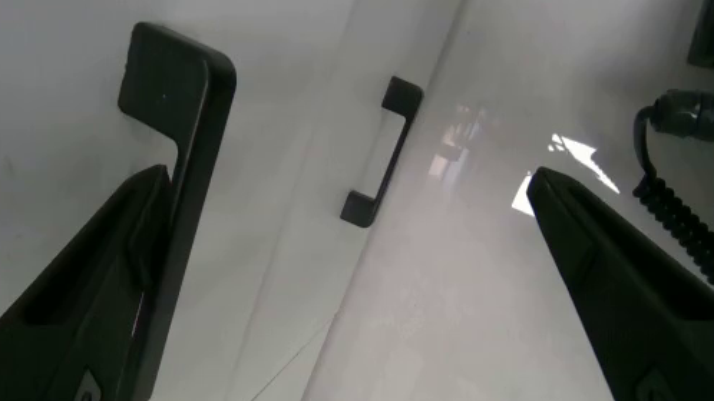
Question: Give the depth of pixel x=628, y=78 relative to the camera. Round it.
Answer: ~43 centimeters

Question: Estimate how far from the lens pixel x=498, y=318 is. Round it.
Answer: ~50 centimeters

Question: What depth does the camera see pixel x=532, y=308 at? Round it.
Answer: ~48 centimeters

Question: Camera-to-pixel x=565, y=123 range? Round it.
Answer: ~45 centimeters

